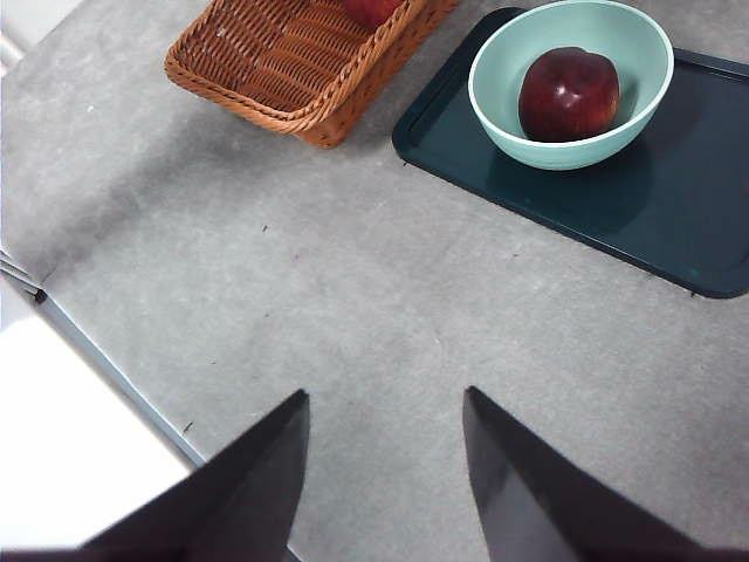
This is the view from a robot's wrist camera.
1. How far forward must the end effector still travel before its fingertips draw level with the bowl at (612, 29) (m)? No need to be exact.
0.28
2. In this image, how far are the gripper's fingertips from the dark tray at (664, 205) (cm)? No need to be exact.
28
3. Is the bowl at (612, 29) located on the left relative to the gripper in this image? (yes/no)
no
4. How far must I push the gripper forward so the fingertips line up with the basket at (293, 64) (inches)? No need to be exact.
17
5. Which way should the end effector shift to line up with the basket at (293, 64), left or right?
left
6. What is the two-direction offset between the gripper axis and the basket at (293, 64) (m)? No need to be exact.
0.08 left, 0.08 up
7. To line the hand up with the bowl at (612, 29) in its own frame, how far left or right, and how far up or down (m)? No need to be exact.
0.15 right, 0.10 up
